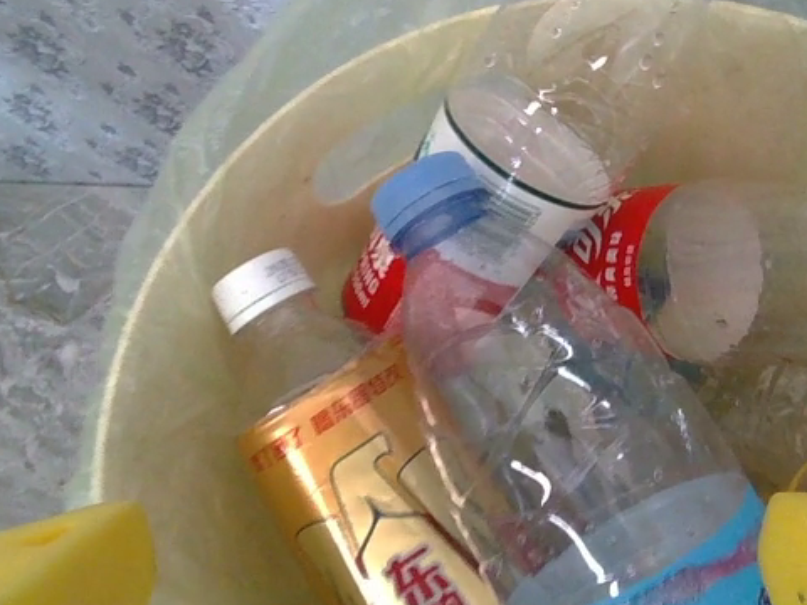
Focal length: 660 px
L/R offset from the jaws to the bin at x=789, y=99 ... Right 11.4 cm.
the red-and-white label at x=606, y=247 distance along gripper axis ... 12.8 cm.
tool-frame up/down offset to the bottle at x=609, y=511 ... Down 3.5 cm.
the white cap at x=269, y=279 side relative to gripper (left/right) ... Left.
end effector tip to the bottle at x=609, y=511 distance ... 6.3 cm.
